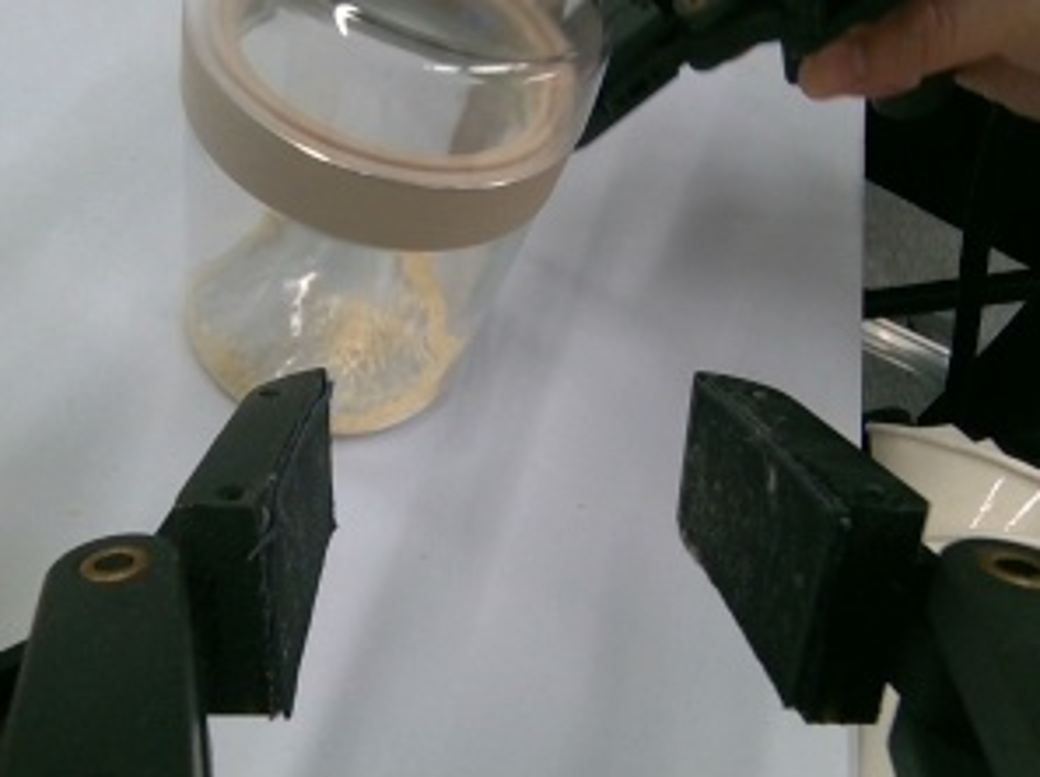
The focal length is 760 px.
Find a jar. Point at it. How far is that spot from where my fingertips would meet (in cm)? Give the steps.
Where the fingertips would meet: at (501, 433), depth ≈ 11.2 cm
Jar: at (386, 113), depth ≈ 14.1 cm
Ahead = object depth - fingertip depth = 14.1 - 11.2 = 2.9 cm
Right of the fingertips ≈ -1.9 cm
Down from the fingertips ≈ -5.9 cm
Distance = √(ahead² + right² + down²) = √(2.9² + (-1.9)² + (-5.9)²) = 6.8 cm
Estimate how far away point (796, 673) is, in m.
0.079
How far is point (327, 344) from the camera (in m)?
0.187
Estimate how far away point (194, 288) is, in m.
0.200
